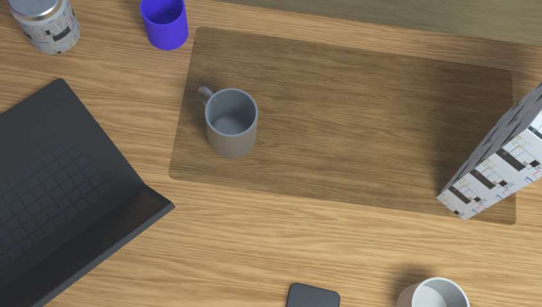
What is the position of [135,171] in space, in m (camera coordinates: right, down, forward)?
(-0.210, 0.028, 0.867)

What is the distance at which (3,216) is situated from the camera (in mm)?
828

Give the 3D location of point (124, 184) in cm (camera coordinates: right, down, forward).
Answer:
(-22.5, 4.8, 85.7)

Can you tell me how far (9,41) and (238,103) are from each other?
410 millimetres

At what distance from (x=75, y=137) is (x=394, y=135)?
1.690ft

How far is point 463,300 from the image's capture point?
0.775 meters

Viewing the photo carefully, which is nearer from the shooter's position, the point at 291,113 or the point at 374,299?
the point at 374,299

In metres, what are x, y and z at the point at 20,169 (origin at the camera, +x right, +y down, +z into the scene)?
(-0.384, 0.024, 0.855)

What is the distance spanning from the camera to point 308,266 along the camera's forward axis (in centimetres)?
84.6

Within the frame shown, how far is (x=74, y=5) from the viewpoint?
0.971 m

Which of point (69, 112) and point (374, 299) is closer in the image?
point (374, 299)

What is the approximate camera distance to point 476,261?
86.5 centimetres

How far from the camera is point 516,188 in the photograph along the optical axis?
719 millimetres

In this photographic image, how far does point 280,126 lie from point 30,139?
0.396 metres

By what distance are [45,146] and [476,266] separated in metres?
0.694

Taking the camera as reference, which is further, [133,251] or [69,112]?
[69,112]

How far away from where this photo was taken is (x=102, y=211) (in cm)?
84.1

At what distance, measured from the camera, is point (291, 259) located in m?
0.848

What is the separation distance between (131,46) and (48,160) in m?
0.239

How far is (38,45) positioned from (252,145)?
38.5 centimetres

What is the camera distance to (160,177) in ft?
2.877
